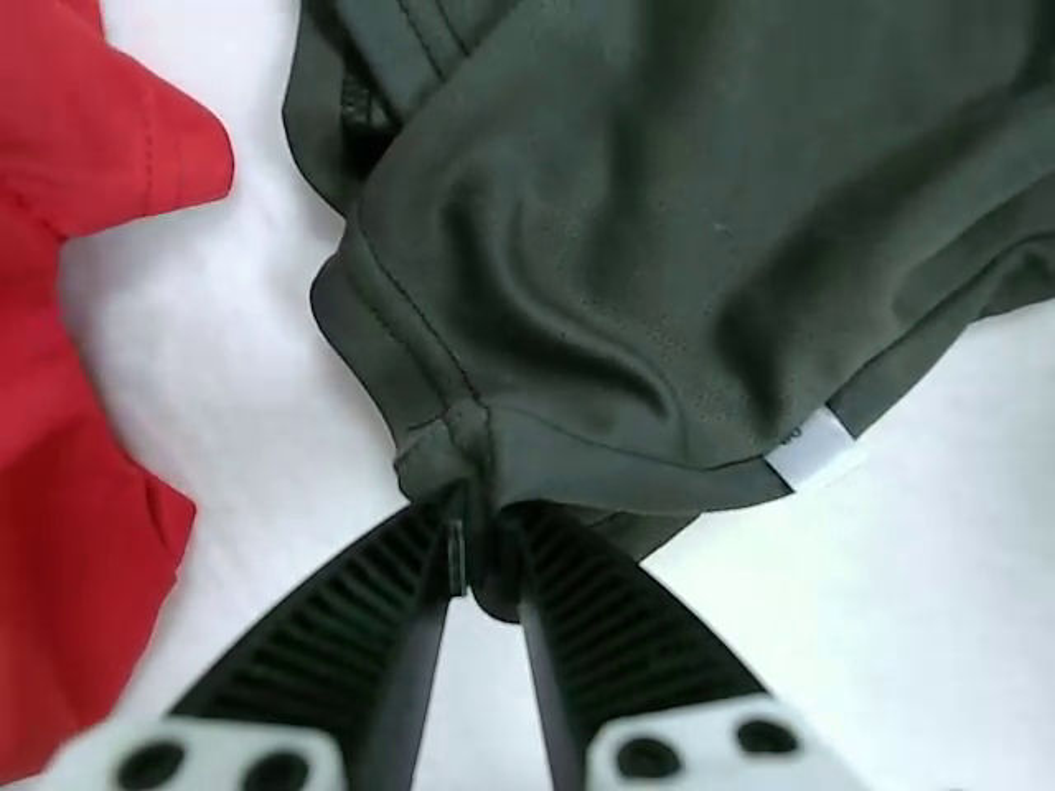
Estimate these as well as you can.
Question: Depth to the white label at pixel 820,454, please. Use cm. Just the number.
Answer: 16.4

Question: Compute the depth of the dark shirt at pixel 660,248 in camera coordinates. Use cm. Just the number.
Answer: 15.4

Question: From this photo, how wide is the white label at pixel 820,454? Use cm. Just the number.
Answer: 1.7

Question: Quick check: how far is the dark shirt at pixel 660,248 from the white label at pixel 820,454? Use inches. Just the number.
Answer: 2.3

